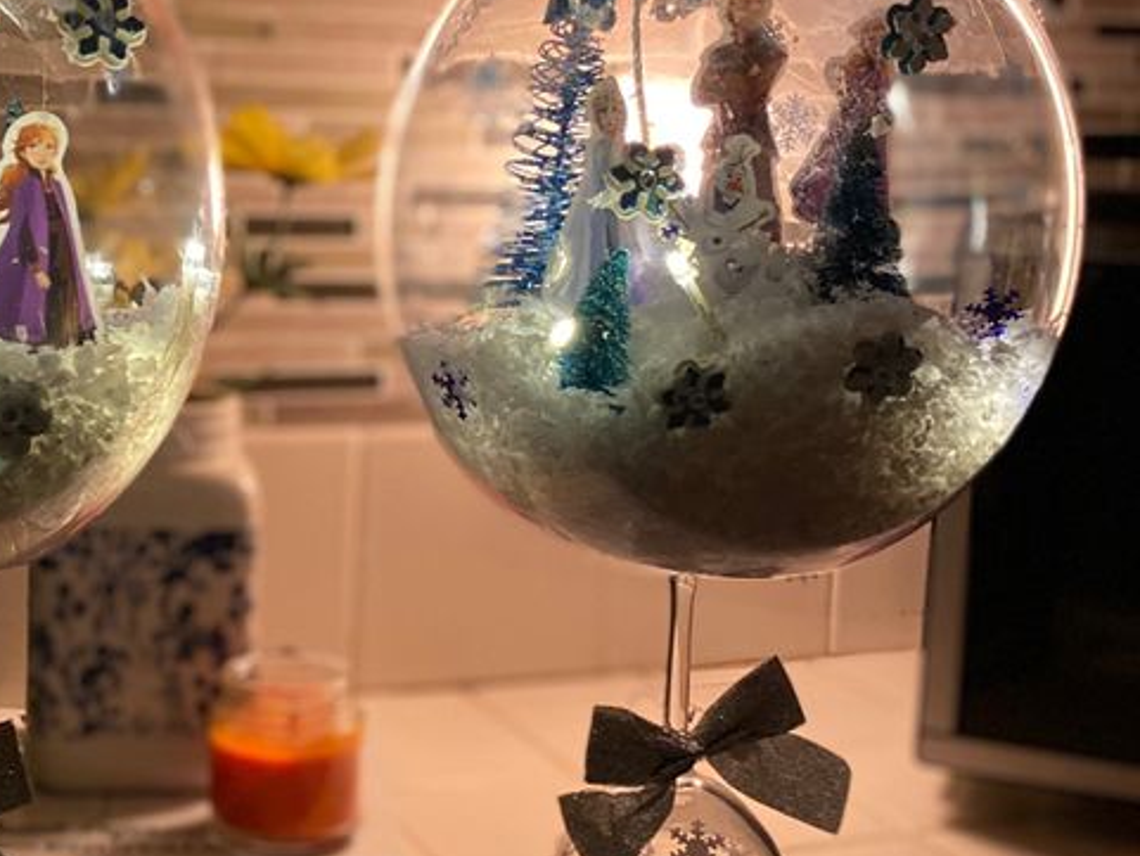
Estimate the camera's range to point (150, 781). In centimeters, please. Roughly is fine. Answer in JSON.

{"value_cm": 117}

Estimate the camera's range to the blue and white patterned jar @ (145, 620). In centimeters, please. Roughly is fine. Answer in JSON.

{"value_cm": 115}

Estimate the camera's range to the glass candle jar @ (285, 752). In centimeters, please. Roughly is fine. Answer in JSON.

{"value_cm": 111}

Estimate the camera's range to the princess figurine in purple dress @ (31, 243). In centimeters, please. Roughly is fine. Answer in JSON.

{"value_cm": 76}

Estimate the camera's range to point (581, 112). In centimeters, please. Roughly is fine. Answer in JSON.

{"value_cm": 81}

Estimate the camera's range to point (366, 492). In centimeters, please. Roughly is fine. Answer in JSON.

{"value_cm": 132}

